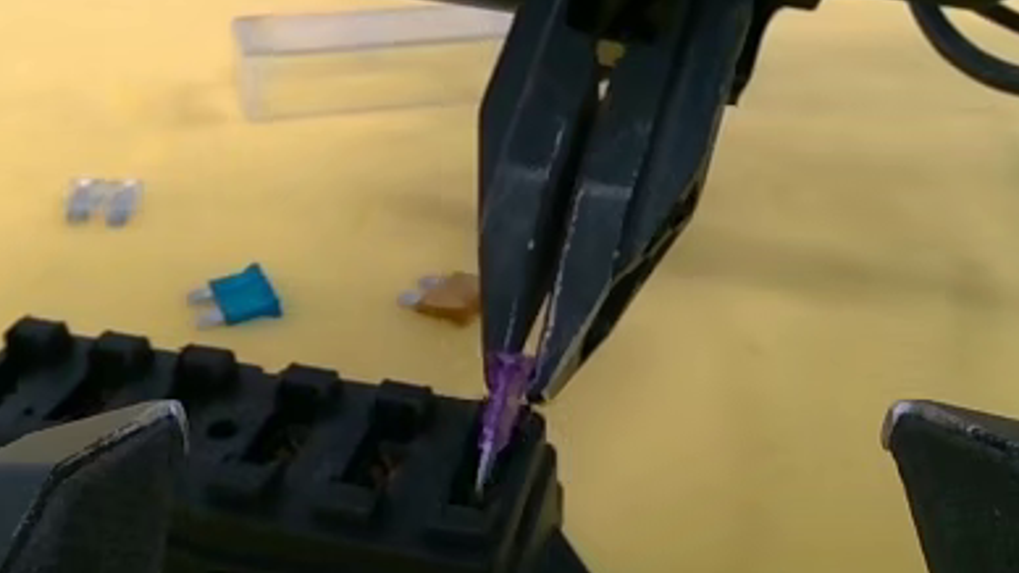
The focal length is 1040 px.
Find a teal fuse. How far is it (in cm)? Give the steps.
Location: (240, 298)
Edges: (197, 316), (271, 288)
Size in the image = sqrt((271 - 197)^2 + (316 - 288)^2) = 79 px
Actual size ≈ 1.8 cm
Depth = focal length * actual size / size in the image = 1040 * 1.8 / 79 = 23.7 cm
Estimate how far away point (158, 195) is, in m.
0.289
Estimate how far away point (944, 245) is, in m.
0.262
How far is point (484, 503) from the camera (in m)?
0.139
